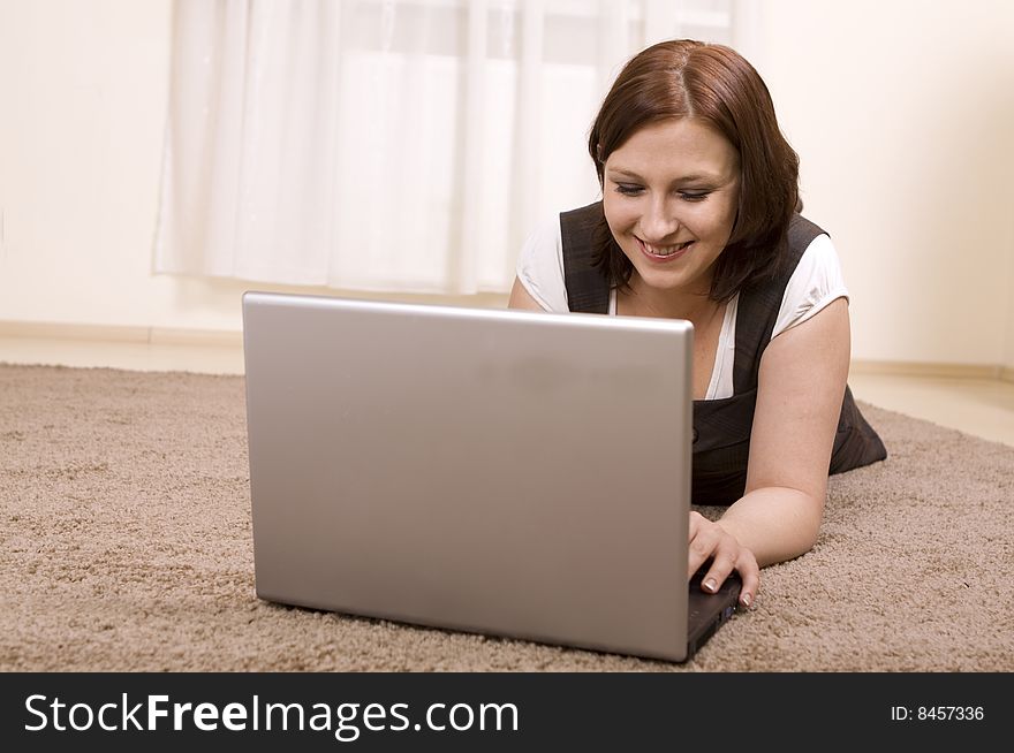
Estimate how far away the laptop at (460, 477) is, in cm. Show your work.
Edge pixels: (254, 552), (741, 586)
Actual span ≈ 34.0 cm
Span in the image = √((741 - 254)² + (586 - 552)²) = 488 px
Focal length ≈ 1140 px
Distance = focal length · actual span / span in the image = 1140 · 34.0 / 488 = 79.4 cm
